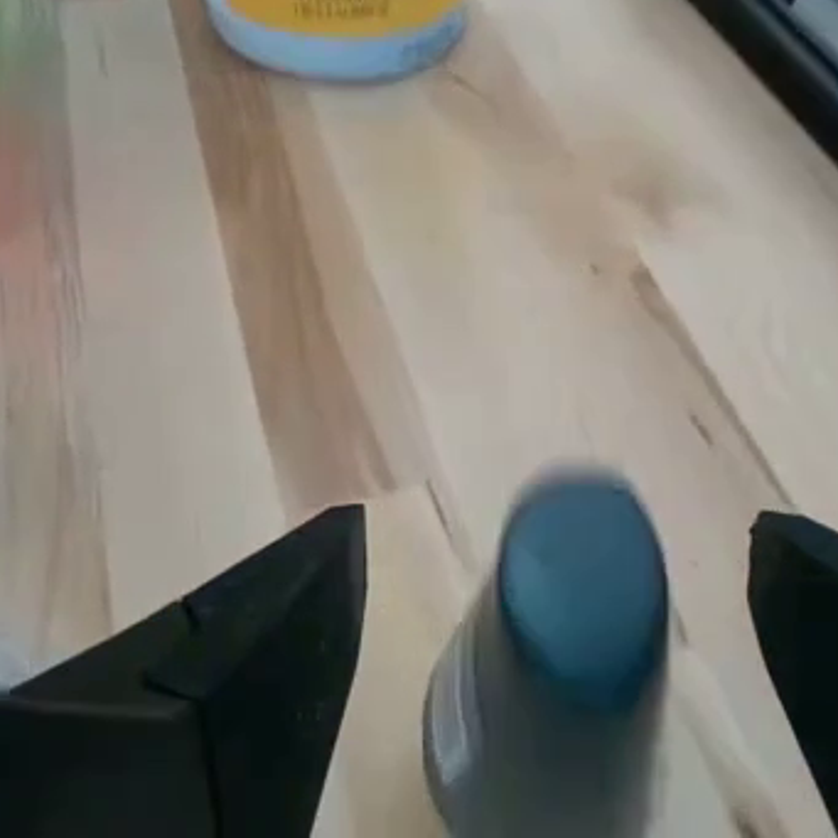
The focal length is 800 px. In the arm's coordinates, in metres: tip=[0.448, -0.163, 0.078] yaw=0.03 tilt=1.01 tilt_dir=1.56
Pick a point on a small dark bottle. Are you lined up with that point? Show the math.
Small dark bottle: pixel (549, 642)
Going straight down, the gripper lands at: (559, 535)
Offset right in the picture ≈ -0.005 m
Offset up in the picture ≈ -0.022 m
Picture right, in the arm's axes = (cos(yaw), sin(yaw)) = (cos(0.03), sin(0.03)) = (1.000, 0.030)
Picture up, in the arm's axes = (-sin(yaw), cos(yaw)) = (-0.030, 1.000)
Move = offset right × picture right + offset up × picture up = -0.005 × (1.000, 0.030) + (-0.022) × (-0.030, 1.000) = (-0.004, -0.022) m
Target = tip + move = (0.448, -0.163) + (-0.004, -0.022) = (0.444, -0.185) m
Distance to move = √((-0.004)² + (-0.022)²) = 0.022 m
Lined up (within 0.02 m)? 0.022 ≥ 0.02, so no
